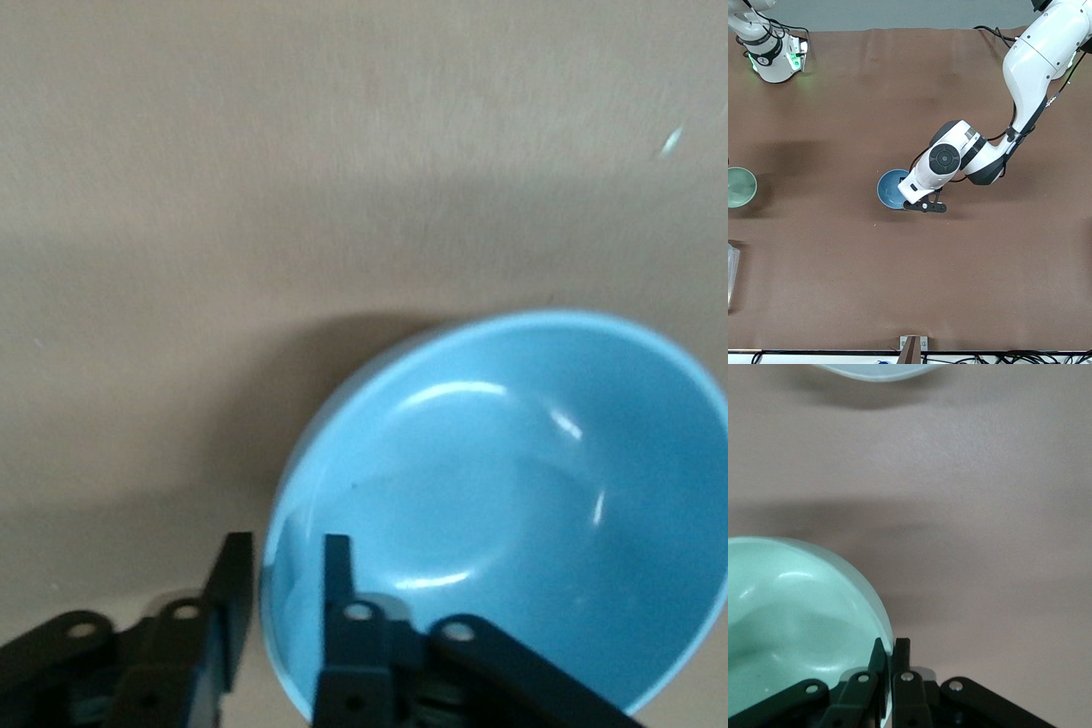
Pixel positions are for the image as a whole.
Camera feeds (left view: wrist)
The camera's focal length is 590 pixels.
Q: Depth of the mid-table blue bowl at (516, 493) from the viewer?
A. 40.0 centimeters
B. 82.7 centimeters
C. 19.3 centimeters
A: C.
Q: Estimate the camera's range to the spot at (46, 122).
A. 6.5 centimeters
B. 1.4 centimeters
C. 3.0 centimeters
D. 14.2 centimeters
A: D.
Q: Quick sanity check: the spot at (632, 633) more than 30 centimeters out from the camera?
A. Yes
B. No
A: B.
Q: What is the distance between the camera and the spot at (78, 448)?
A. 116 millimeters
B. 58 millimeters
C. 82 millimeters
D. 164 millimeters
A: D.
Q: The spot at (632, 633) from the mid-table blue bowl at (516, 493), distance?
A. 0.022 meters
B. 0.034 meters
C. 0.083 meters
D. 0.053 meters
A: D.
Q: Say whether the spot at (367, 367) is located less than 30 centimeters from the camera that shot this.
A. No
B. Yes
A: B.
